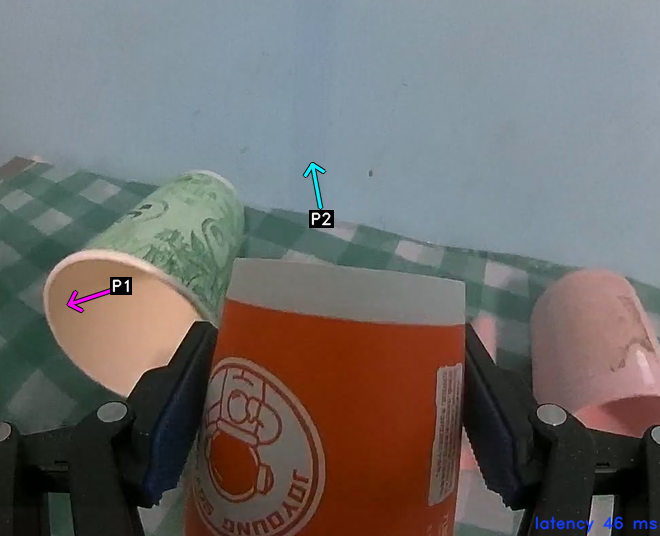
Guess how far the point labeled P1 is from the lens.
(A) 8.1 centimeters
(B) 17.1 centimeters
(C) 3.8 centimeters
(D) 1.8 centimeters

B

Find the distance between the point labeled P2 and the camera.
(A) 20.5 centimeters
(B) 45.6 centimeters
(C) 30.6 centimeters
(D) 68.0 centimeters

C

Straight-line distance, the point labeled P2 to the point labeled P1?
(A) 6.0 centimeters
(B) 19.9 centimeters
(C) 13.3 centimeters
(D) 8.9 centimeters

B

